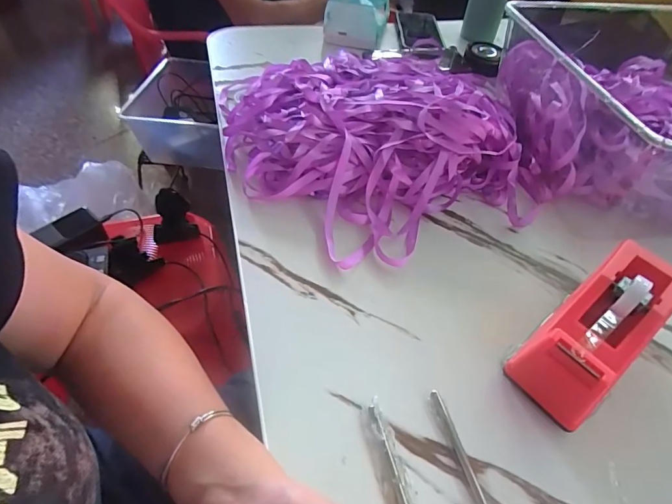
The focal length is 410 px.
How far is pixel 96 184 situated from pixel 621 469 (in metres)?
1.071

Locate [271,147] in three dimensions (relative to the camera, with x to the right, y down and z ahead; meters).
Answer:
(-0.070, -0.114, 0.431)

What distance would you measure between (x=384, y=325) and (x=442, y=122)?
0.744 ft

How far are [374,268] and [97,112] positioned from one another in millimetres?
1679

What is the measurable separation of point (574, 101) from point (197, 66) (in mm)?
912

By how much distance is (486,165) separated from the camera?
18.07 inches

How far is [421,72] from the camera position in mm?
543

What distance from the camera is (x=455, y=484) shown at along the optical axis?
281mm

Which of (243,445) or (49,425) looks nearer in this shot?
(49,425)

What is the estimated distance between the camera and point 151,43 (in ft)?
3.645

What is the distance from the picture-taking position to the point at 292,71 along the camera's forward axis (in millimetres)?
491

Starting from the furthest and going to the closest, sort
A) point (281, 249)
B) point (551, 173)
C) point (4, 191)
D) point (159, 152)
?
point (159, 152)
point (551, 173)
point (281, 249)
point (4, 191)

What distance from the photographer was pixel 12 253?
241 millimetres

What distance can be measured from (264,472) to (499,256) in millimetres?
286

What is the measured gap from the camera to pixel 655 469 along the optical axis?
0.963 feet

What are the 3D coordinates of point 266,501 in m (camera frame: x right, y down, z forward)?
(-0.038, 0.137, 0.238)

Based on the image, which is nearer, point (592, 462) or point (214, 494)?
point (214, 494)

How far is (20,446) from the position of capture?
192 mm

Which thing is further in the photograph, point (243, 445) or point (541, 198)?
point (541, 198)

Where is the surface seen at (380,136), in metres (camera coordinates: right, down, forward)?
(0.049, -0.128, 0.432)

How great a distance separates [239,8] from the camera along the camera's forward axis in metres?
0.913

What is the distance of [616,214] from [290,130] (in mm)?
365

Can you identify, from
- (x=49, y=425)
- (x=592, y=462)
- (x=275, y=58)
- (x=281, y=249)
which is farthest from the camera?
(x=275, y=58)
